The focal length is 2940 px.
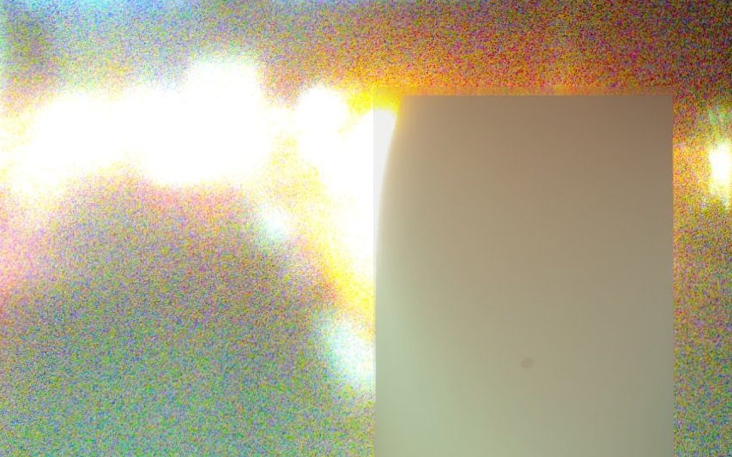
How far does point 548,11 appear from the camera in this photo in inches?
3050

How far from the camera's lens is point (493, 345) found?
77.8 metres

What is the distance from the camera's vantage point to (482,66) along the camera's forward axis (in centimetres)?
7760

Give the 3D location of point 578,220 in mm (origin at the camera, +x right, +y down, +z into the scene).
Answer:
(2219, -81, 30700)

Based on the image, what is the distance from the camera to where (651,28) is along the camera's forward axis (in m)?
77.4

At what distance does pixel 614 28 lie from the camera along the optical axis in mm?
77548

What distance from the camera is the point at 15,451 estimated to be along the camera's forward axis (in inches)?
535

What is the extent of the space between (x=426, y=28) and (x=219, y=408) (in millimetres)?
61786

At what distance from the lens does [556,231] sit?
30670 millimetres

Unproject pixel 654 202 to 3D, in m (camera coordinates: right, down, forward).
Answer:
(3.00, -0.27, 30.70)

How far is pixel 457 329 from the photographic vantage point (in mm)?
77868

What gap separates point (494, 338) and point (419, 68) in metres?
7.37

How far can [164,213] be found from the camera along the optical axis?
254 feet

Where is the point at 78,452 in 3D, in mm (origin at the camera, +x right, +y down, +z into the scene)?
(-1377, 1065, 14088)
